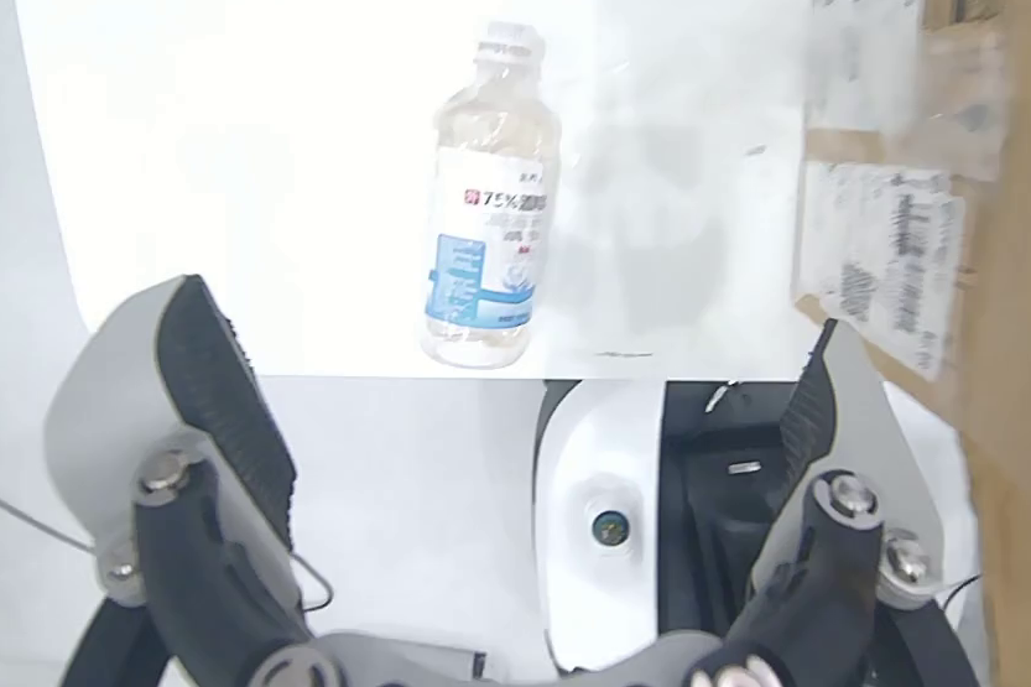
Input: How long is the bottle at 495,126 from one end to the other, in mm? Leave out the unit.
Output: 180
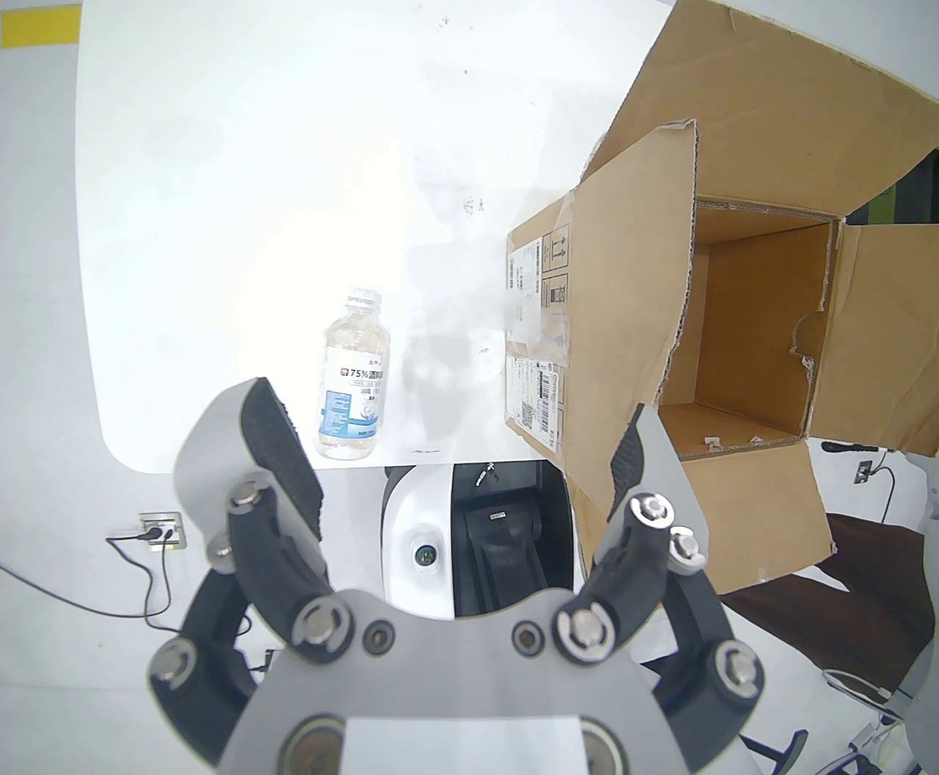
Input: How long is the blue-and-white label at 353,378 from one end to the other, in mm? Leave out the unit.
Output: 90
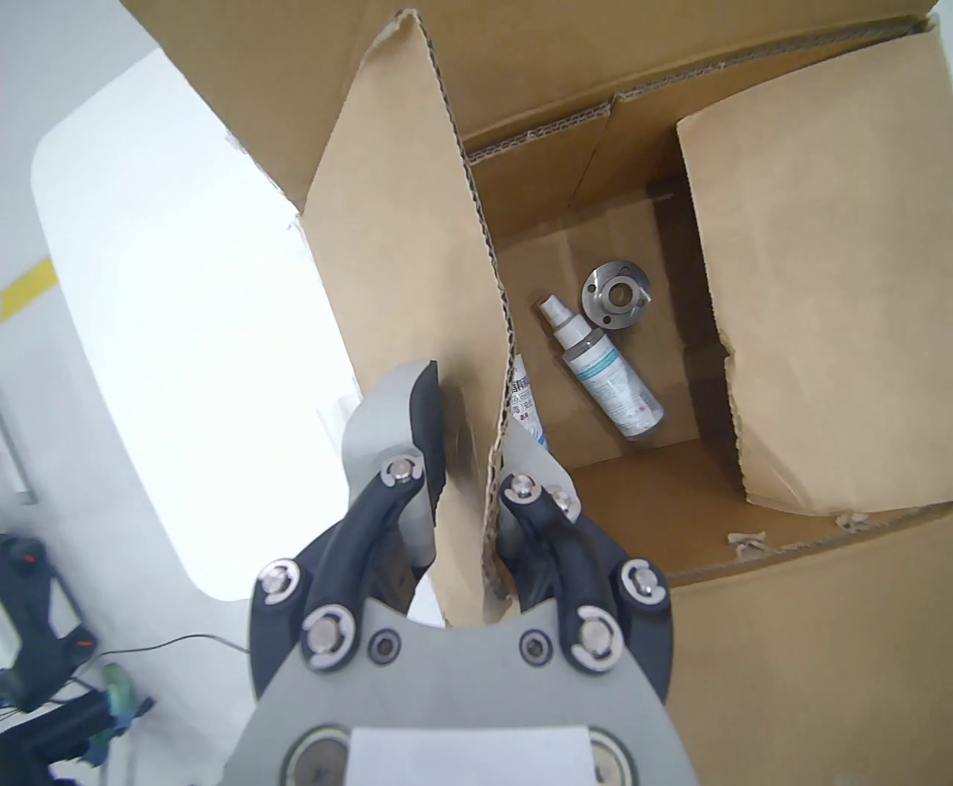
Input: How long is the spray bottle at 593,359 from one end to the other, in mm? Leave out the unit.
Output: 127
